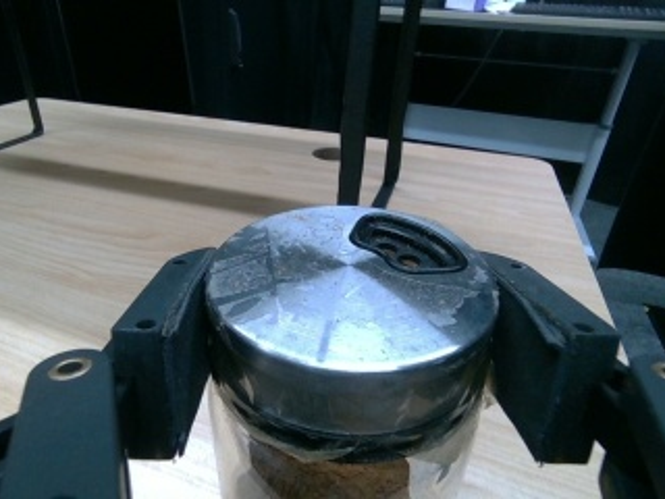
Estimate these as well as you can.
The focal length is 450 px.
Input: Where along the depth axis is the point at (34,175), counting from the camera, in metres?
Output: 0.443 metres
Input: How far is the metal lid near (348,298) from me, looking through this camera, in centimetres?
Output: 7.6 centimetres
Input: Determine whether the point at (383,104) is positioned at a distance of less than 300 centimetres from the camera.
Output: Yes
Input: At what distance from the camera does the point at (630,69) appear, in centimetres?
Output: 156.9 centimetres
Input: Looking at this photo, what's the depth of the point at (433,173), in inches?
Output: 19.8 inches
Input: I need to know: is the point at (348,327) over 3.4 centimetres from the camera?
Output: Yes
